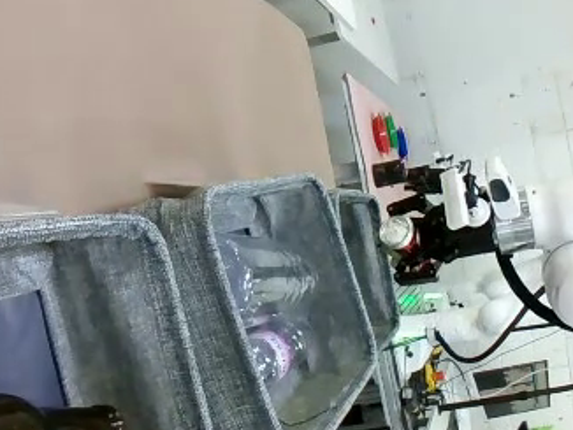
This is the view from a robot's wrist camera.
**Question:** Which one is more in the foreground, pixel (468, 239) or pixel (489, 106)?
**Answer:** Pixel (468, 239)

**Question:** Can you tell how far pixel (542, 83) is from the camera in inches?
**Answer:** Roughly 134.4 inches

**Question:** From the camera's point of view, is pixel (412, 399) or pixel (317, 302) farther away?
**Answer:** Pixel (412, 399)

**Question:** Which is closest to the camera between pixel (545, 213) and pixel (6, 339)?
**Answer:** Pixel (6, 339)

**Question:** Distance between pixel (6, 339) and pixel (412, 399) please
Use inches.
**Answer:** Roughly 74.0 inches

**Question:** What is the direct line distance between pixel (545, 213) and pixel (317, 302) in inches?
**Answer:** Roughly 13.1 inches

